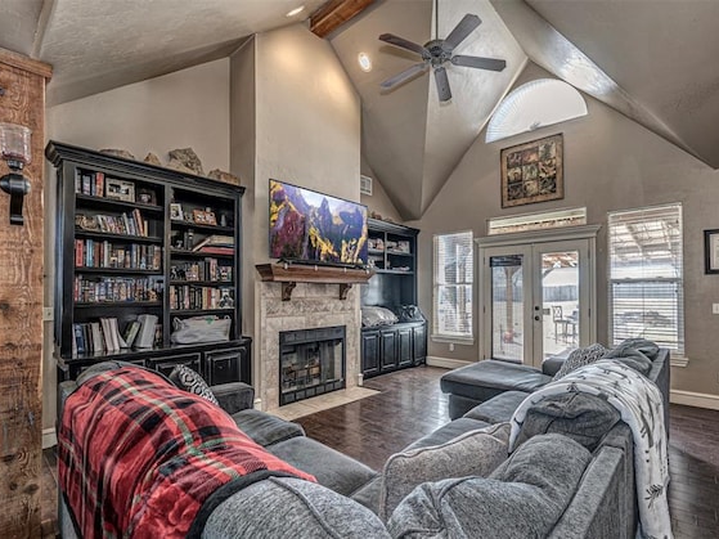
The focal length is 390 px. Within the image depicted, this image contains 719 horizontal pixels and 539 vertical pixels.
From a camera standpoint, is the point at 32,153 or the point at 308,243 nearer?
the point at 32,153

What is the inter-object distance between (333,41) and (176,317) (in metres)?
4.07

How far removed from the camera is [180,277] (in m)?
3.98

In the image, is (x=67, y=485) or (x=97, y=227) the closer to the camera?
(x=67, y=485)

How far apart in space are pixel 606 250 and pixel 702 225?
997mm

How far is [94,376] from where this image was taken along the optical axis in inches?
71.5

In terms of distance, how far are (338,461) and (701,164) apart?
5.19 metres

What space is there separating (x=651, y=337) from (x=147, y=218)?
19.2 ft

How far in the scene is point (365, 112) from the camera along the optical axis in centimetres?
606

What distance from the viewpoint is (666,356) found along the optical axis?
290 centimetres

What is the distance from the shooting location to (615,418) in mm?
1344

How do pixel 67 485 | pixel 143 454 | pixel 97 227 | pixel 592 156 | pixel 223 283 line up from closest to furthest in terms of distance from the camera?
pixel 143 454 < pixel 67 485 < pixel 97 227 < pixel 223 283 < pixel 592 156

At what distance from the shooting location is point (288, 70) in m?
4.78

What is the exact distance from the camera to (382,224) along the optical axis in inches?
253

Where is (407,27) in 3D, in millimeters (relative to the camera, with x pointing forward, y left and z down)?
(4805, -587, -2954)

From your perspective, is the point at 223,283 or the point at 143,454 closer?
the point at 143,454

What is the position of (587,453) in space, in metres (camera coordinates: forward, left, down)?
(1.22, -0.72, 0.58)

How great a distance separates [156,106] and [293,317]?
2668 millimetres

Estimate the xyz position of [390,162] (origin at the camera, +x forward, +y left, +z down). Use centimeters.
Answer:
(650, -52, -176)

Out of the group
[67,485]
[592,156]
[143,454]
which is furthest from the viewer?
[592,156]

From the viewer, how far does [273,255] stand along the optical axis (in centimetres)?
443

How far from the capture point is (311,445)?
2.10m

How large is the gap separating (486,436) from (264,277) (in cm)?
338
